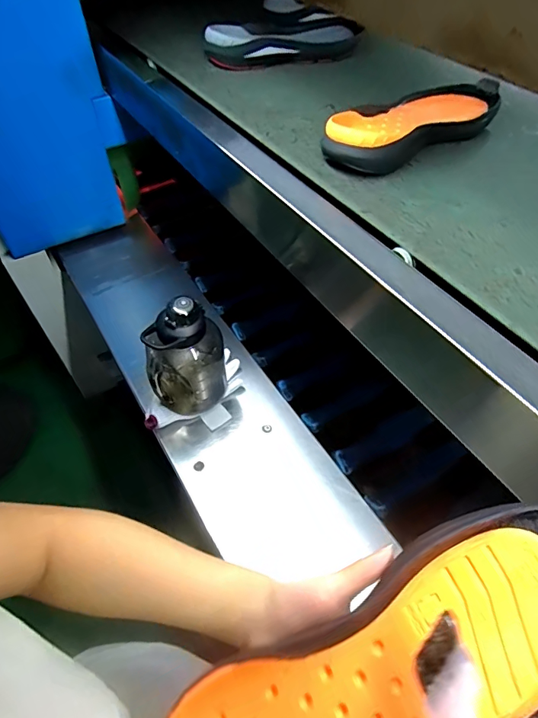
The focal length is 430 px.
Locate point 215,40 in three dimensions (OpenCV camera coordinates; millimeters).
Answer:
(-89, -526, 709)

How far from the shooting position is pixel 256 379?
2.740 ft

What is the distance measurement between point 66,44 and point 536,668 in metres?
1.03

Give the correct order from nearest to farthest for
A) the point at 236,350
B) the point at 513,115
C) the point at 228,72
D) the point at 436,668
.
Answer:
the point at 436,668 < the point at 513,115 < the point at 228,72 < the point at 236,350

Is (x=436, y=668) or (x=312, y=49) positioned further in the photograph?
(x=312, y=49)

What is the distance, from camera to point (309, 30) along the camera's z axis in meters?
0.74

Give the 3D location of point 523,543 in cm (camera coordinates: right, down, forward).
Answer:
(16.7, 12.0, 28.1)

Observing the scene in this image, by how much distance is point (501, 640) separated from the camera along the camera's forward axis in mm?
268

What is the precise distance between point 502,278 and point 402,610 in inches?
12.08

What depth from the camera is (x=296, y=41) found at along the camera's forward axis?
0.72 metres

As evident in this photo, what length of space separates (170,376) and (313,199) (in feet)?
1.45

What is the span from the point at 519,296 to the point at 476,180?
205 millimetres

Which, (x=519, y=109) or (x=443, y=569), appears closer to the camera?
(x=443, y=569)

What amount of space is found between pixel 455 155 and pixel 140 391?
2.140ft

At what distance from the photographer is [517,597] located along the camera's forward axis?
0.901 ft

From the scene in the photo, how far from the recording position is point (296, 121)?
24.16 inches

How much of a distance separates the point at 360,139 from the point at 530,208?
210 millimetres

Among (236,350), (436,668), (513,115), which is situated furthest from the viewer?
(236,350)

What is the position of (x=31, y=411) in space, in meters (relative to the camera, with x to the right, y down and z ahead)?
(-0.865, 0.193, 1.568)

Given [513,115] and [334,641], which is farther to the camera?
[513,115]

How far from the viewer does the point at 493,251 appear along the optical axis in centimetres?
43.8

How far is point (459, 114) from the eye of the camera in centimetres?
58.0

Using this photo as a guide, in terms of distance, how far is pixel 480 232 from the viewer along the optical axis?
1.506 feet
